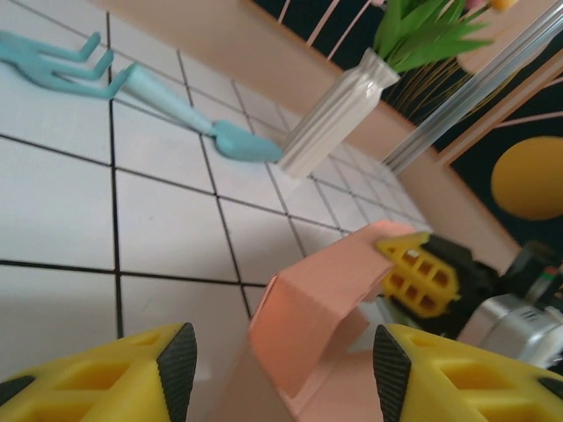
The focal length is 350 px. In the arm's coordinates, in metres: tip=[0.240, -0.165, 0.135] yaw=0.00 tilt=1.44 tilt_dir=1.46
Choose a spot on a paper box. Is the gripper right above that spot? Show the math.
Paper box: at (294, 371)
Spot straight below the gripper: below the picture
Error right in the picture ≈ 0.048 m
Error up in the picture ≈ 0.031 m
Picture right, in the arm's axes = (cos(yaw), sin(yaw)) = (cos(0.00), sin(0.00)) = (1.000, 0.000)
Picture up, in the arm's axes = (-sin(yaw), cos(yaw)) = (0.000, 1.000)
Move = error right × picture right + error up × picture up = 0.048 × (1.000, 0.000) + 0.031 × (0.000, 1.000) = (0.048, 0.031) m
Target = tip + move = (0.240, -0.165) + (0.048, 0.031) = (0.288, -0.134) m
Length of the move = √(0.048² + 0.031²) = 0.057 m
Lined up (within 0.02 m)? 0.057 ≥ 0.02, so no
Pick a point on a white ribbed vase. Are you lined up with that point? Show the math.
White ribbed vase: at (354, 94)
Spot straight below the gripper: below the picture
Error right in the picture ≈ 0.098 m
Error up in the picture ≈ 0.361 m
Picture right, in the arm's axes = (cos(yaw), sin(yaw)) = (cos(0.00), sin(0.00)) = (1.000, 0.000)
Picture up, in the arm's axes = (-sin(yaw), cos(yaw)) = (0.000, 1.000)
Move = error right × picture right + error up × picture up = 0.098 × (1.000, 0.000) + 0.361 × (0.000, 1.000) = (0.098, 0.361) m
Target = tip + move = (0.240, -0.165) + (0.098, 0.361) = (0.338, 0.196) m
Length of the move = √(0.098² + 0.361²) = 0.374 m
Lined up (within 0.02 m)? 0.374 ≥ 0.02, so no
